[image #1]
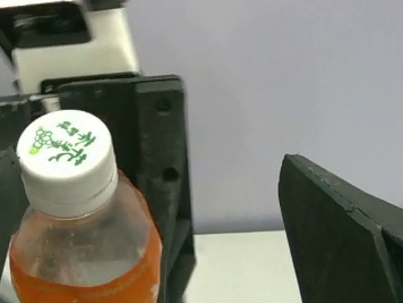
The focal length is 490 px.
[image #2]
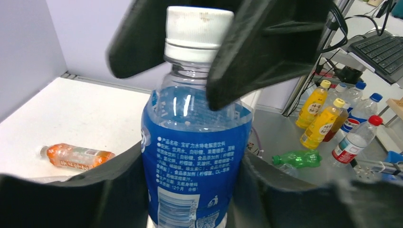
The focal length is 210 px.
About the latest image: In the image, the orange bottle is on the left.
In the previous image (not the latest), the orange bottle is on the left.
